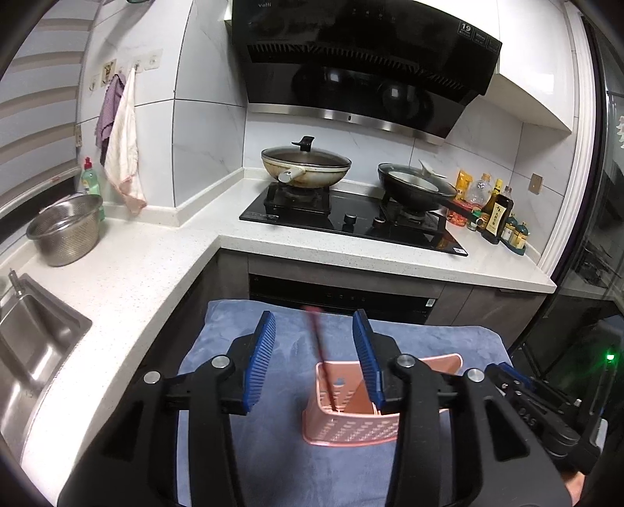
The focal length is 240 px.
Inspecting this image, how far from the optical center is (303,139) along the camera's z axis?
2.476 feet

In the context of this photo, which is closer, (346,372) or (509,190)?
(346,372)

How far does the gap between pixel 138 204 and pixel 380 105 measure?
0.94 meters

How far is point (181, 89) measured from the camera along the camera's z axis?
1.446 ft

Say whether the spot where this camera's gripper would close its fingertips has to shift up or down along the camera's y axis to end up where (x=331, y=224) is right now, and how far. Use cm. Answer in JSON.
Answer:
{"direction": "up", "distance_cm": 12.2}

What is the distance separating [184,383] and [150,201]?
2.261ft

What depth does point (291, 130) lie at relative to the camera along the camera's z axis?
3.235 ft

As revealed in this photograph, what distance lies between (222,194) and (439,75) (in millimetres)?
909

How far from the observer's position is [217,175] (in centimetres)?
83.0

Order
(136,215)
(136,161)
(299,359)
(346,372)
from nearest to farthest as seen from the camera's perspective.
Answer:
(346,372), (299,359), (136,161), (136,215)

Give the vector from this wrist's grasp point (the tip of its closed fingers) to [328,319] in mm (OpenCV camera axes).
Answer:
(33, 100, 341)

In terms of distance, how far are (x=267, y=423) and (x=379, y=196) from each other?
3.362ft

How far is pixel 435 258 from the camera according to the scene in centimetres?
65.4

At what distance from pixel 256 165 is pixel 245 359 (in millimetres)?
1129

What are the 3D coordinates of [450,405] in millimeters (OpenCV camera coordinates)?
(49, 54, 62)

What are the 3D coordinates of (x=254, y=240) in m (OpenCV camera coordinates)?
(-0.149, -0.032, 0.605)

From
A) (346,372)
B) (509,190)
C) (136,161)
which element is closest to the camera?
(346,372)

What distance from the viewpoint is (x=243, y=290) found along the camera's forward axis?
2.333ft

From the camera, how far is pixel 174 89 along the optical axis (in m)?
0.42

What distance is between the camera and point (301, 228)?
2.277 feet

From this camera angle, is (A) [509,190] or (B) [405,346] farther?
(A) [509,190]

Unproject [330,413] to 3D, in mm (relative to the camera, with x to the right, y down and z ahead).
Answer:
(16, 149, 186)

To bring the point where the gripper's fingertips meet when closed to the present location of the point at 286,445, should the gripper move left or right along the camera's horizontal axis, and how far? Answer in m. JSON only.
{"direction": "left", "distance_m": 0.036}

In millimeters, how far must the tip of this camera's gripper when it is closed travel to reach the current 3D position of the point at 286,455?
264

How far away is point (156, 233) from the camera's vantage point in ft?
1.83

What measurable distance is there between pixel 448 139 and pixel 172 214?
1.19 meters

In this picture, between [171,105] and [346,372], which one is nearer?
[346,372]
